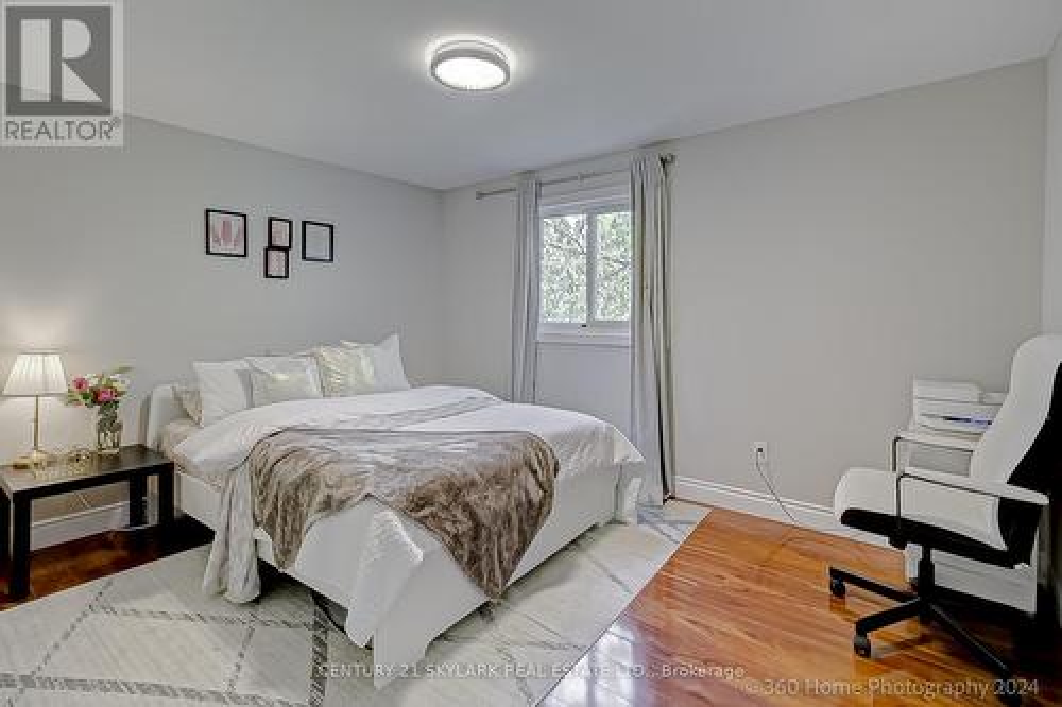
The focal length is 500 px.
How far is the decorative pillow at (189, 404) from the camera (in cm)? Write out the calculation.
Edges: (186, 385), (195, 423)
Real size ~ 24.2 cm
Size in the image = sqrt((195 - 186)**2 + (423 - 385)**2) = 39 px
Distance = focal length * real size / size in the image = 500 * 24.2 / 39 = 310.3 cm
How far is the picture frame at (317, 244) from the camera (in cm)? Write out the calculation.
Edges: (318, 221), (318, 262)
Real size ~ 32.8 cm
Size in the image = 262 - 221 = 41 px
Distance = focal length * real size / size in the image = 500 * 32.8 / 41 = 400.0 cm
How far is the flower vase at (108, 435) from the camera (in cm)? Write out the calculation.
Edges: (108, 410), (108, 455)
Real size ~ 25.5 cm
Size in the image = 455 - 410 = 45 px
Distance = focal length * real size / size in the image = 500 * 25.5 / 45 = 283.3 cm
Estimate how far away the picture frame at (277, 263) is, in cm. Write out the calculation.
Edges: (276, 247), (276, 279)
Real size ~ 23.8 cm
Size in the image = 279 - 247 = 32 px
Distance = focal length * real size / size in the image = 500 * 23.8 / 32 = 371.9 cm
